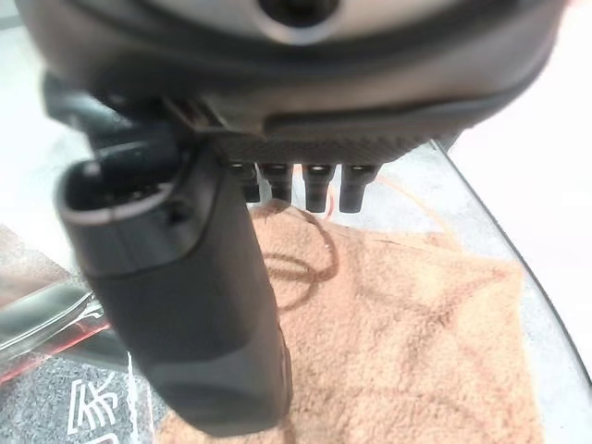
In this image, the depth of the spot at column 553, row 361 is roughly 179 mm.
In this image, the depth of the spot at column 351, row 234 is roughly 224 mm.
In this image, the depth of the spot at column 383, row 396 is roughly 162 mm.
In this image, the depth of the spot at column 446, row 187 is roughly 277 mm.
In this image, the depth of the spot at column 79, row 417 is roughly 156 mm.
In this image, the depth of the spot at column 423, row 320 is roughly 186 mm.
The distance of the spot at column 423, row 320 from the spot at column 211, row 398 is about 157 mm.
